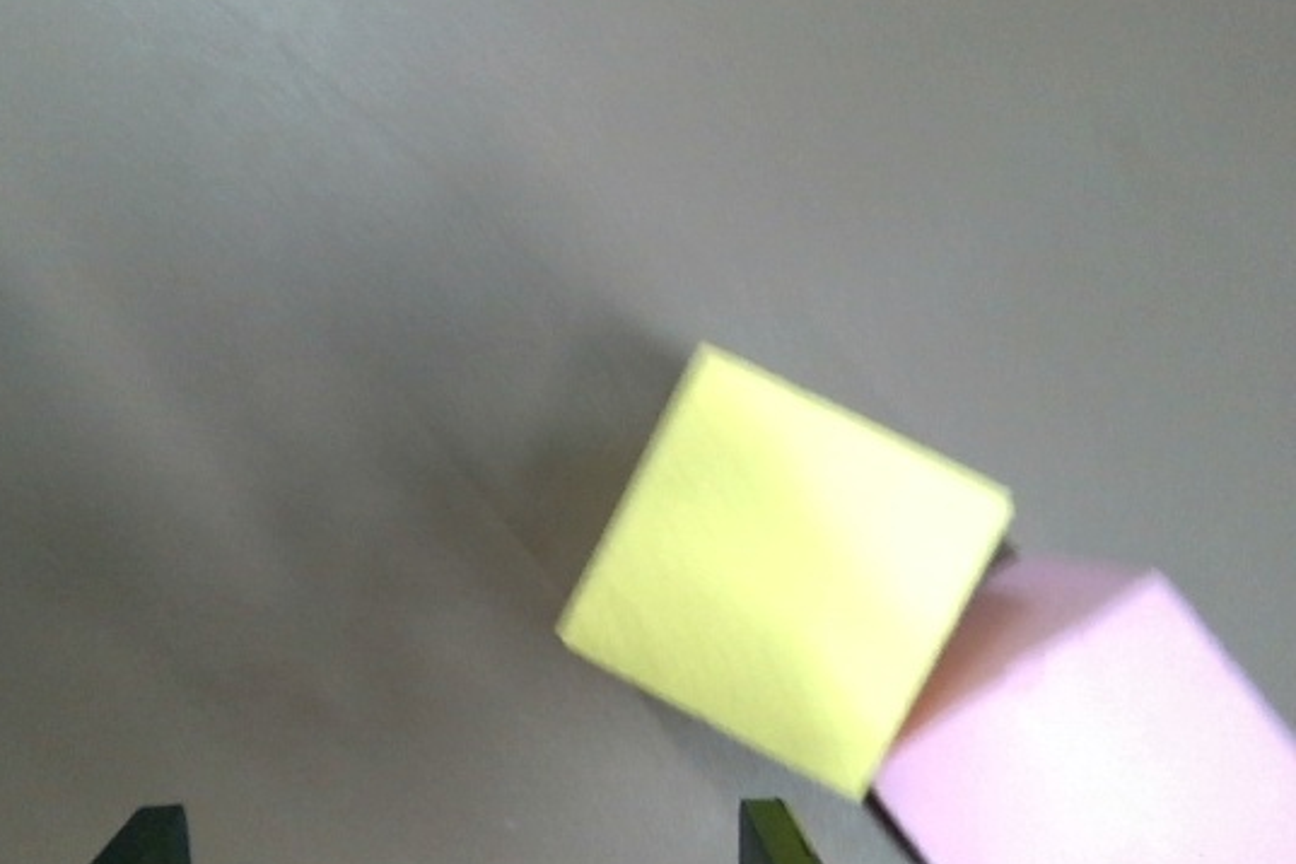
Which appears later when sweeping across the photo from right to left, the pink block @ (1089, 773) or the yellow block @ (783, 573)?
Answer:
The yellow block
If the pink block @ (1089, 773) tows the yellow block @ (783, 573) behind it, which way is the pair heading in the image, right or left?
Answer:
Right
